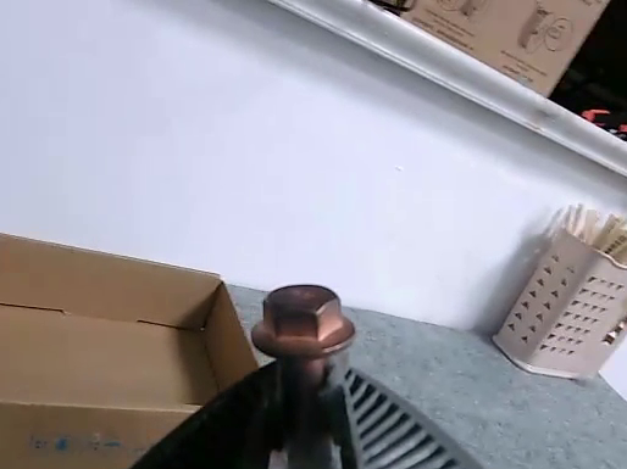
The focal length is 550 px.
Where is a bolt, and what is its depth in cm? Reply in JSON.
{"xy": [305, 322], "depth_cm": 10.4}
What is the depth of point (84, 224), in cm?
44.4
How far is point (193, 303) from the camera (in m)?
0.407
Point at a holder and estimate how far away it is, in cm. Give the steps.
Pixel: (578, 305)
Endpoints: (542, 373), (612, 258)
Apparent span = √((612 - 542)² + (373 - 258)²) = 135 px
True span ≈ 15.6 cm
Depth = focal length · true span / apparent span = 550 · 15.6 / 135 = 63.6 cm
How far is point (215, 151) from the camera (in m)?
0.451
